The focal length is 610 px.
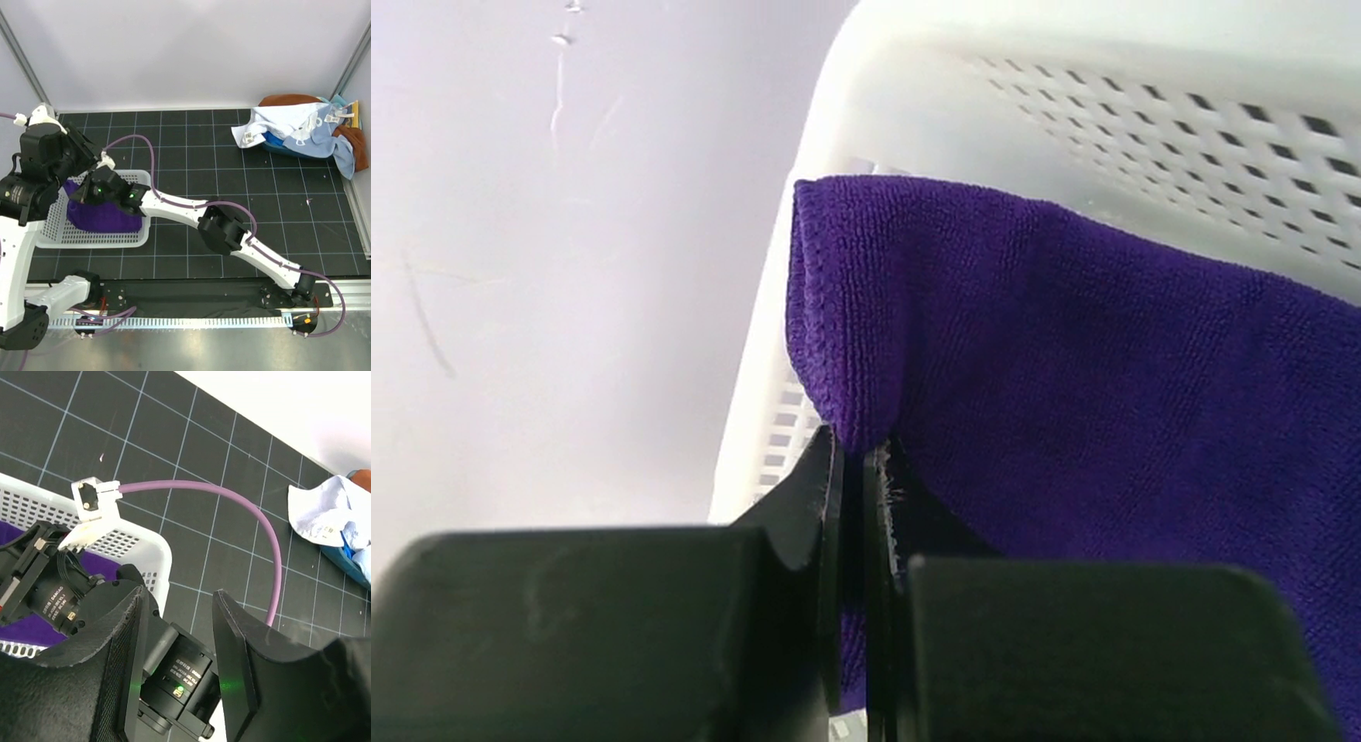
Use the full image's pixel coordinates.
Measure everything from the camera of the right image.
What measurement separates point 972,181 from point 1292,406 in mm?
122

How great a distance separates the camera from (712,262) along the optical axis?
14.15 inches

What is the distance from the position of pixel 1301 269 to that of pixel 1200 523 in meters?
0.079

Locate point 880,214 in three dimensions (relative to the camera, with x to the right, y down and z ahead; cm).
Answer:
(0.2, -3.1, 12.1)

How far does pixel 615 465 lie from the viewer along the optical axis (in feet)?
1.340

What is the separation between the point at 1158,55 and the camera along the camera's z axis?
10.0cm

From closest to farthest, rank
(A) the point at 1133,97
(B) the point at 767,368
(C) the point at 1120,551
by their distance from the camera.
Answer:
1. (A) the point at 1133,97
2. (C) the point at 1120,551
3. (B) the point at 767,368

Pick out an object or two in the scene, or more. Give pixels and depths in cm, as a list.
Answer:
- dark purple towel (1114, 417): 13.9 cm

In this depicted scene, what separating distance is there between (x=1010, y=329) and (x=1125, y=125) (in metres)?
0.055

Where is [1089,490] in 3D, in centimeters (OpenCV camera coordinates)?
(5.2, 2.8, 14.1)

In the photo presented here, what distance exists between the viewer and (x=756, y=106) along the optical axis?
0.323 m

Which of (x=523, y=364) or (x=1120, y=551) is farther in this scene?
(x=523, y=364)

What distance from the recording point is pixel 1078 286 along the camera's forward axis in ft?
0.441

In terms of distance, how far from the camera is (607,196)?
1.033 ft

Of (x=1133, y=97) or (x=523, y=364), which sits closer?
(x=1133, y=97)

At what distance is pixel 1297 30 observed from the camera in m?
0.078

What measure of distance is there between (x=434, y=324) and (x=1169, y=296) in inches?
13.43

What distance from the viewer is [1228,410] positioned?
139mm
